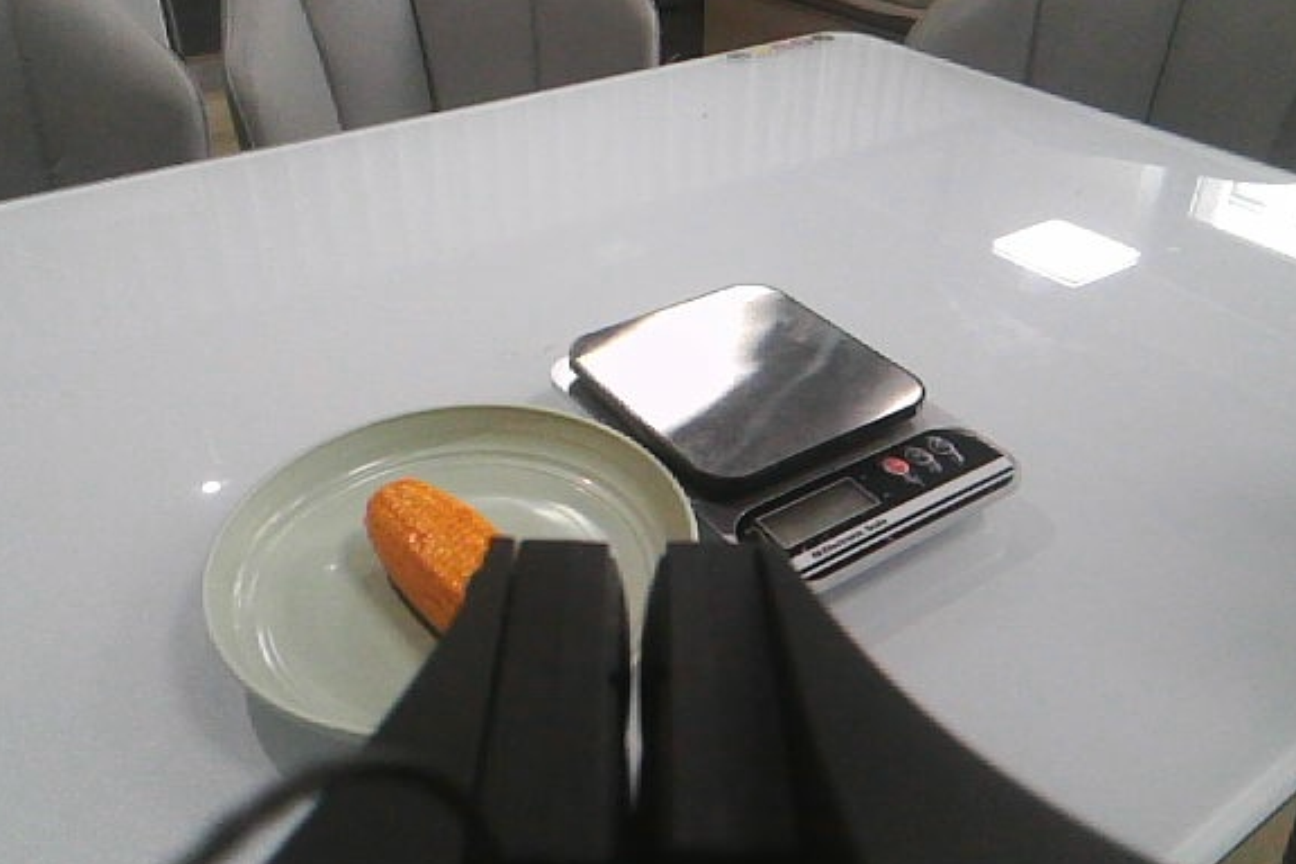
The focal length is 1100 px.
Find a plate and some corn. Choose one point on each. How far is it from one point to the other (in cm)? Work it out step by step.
Plate: at (309, 624), depth ≈ 43.8 cm
Corn: at (428, 534), depth ≈ 43.3 cm
Difference in the image plane ≈ 6.0 cm
Depth difference = 43.8 − 43.3 = 0.5 cm
Total distance = √(difference in the image plane² + depth difference²) = √(6.0² + 0.5²) = 6.0 cm
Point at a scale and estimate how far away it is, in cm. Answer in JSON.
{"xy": [799, 437], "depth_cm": 50.1}
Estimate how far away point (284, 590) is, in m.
0.451
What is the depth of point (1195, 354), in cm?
63.6
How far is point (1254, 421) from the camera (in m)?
0.579
